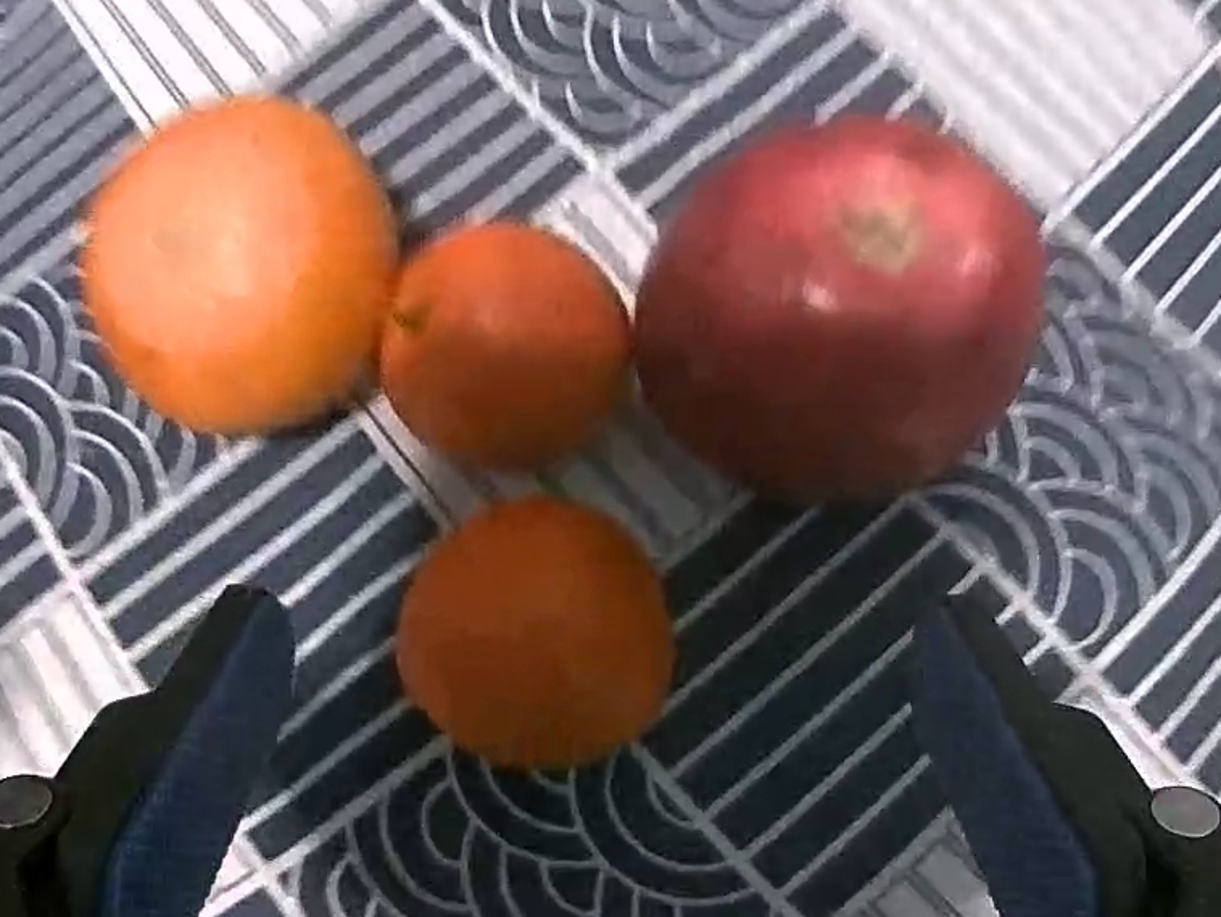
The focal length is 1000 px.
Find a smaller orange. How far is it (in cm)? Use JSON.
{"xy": [508, 337], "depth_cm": 16.4}
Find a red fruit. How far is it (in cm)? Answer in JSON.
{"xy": [840, 302], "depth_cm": 14.8}
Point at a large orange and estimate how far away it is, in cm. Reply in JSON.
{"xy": [239, 250], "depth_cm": 16.0}
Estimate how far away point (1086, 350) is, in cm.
19.5
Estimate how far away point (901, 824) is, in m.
0.164
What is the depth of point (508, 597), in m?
0.149
